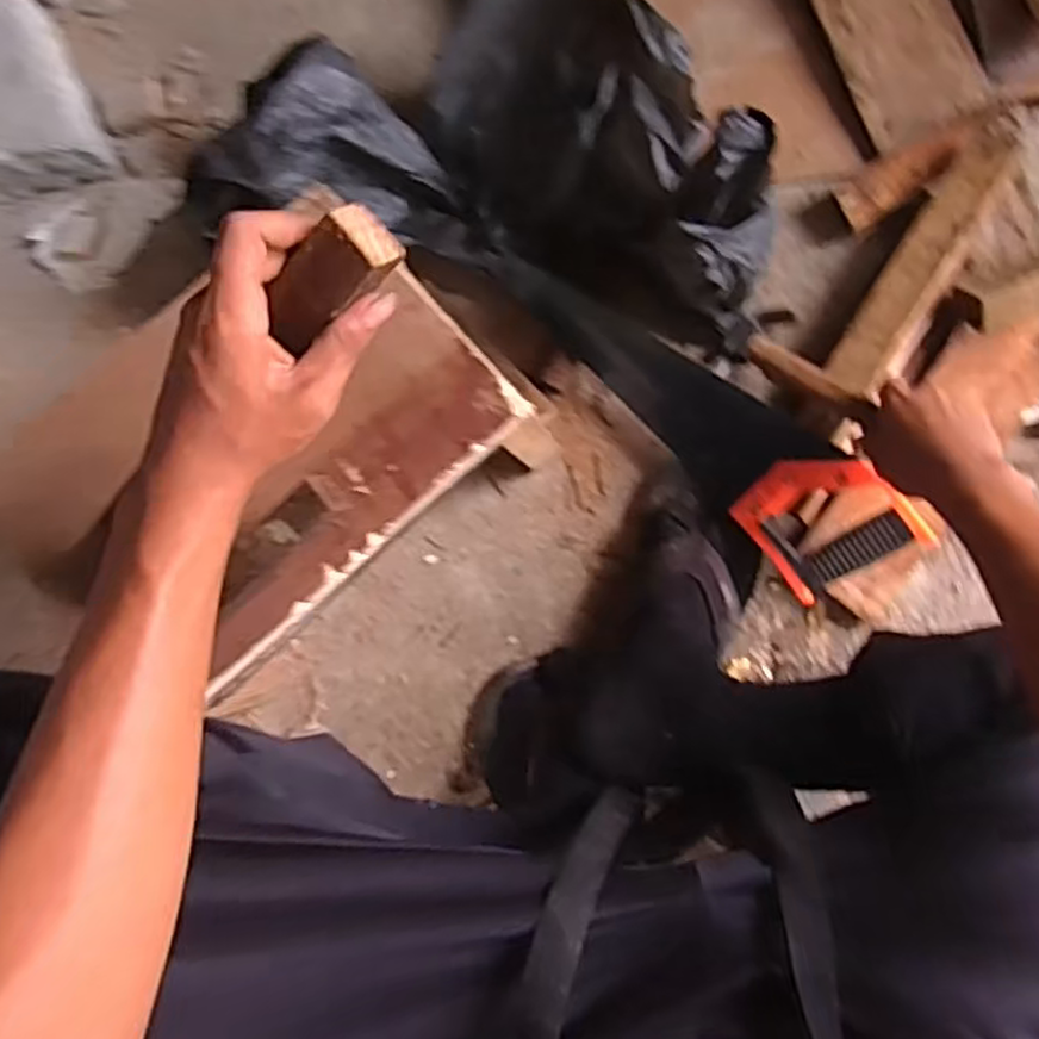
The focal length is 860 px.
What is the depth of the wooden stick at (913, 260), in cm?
74.7
